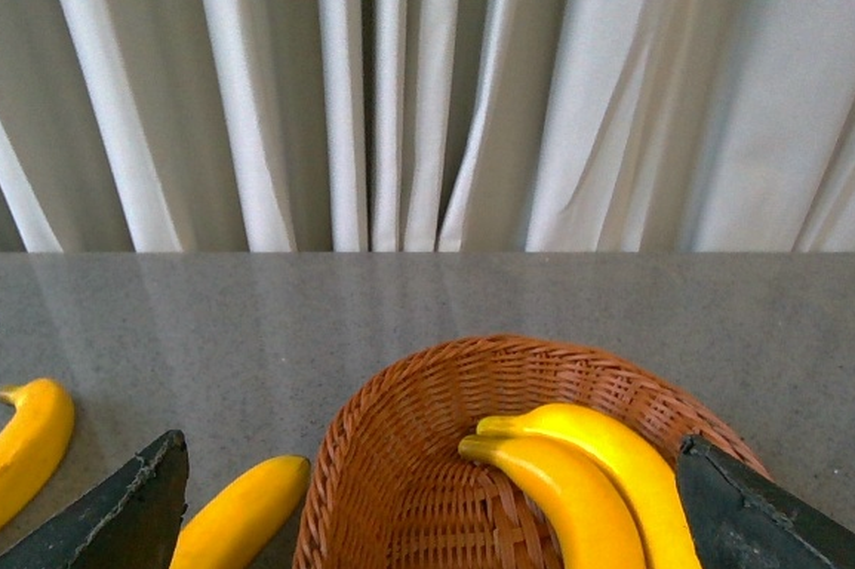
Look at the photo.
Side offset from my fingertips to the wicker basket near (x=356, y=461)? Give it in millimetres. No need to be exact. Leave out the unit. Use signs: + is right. -24
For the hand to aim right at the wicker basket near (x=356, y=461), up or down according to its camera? down
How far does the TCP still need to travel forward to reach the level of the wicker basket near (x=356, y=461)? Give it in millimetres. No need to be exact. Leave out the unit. 174
